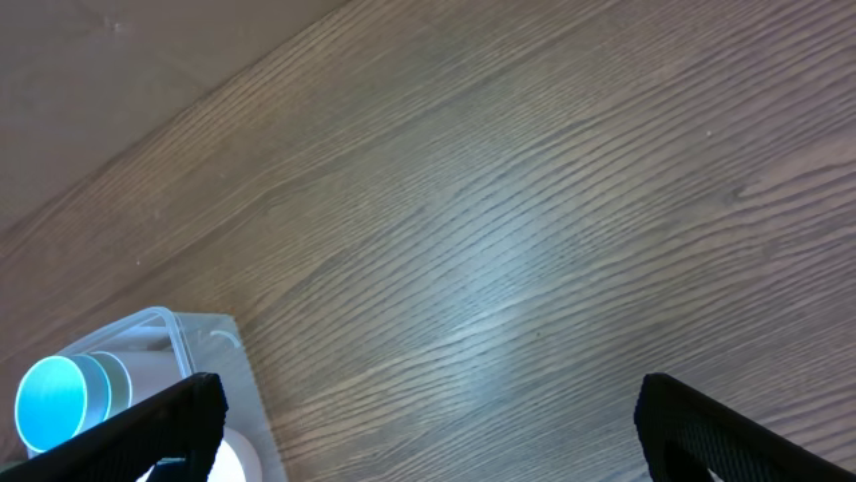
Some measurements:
[request] In the approach direction, what's the distance between the fingertips and the blue cup @ <63, 388>? Measure in cm. Return JSON.
[reply] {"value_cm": 20.5}
[request] How far must the arm move sideways so the gripper is aligned with the blue cup @ <63, 388>? Measure in cm. Return JSON. Positive means left.
[reply] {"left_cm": 30.7}
